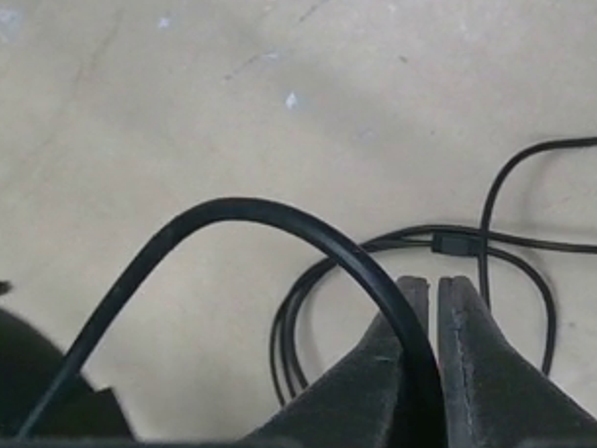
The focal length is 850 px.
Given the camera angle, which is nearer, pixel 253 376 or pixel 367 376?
pixel 367 376

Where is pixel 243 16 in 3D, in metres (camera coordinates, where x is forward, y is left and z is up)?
(0.380, 0.023, 0.091)

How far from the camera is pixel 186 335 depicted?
1.334 feet

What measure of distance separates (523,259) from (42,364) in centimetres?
19.5

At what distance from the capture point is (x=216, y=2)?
1.264ft

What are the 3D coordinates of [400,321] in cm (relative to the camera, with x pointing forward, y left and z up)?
(11.7, -1.4, -1.3)

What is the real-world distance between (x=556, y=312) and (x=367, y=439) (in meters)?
0.28

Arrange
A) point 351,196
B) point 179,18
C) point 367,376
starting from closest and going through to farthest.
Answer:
point 367,376 < point 351,196 < point 179,18

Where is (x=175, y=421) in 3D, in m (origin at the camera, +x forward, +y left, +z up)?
(0.414, 0.055, -0.092)

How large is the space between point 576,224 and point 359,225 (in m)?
0.09

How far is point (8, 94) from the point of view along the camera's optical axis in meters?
0.43

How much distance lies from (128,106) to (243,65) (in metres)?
0.06

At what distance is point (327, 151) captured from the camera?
1.214ft

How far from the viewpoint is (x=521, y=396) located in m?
0.09

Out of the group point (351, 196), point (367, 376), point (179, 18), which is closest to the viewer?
point (367, 376)

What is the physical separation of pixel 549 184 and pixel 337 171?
0.299 feet

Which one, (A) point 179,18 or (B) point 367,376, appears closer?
(B) point 367,376

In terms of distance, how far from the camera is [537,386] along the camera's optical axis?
91mm

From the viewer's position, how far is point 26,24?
427 millimetres

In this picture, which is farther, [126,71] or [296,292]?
[126,71]

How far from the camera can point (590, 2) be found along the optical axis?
0.32m

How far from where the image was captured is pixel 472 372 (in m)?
0.10

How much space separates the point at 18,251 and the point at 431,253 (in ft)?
0.68
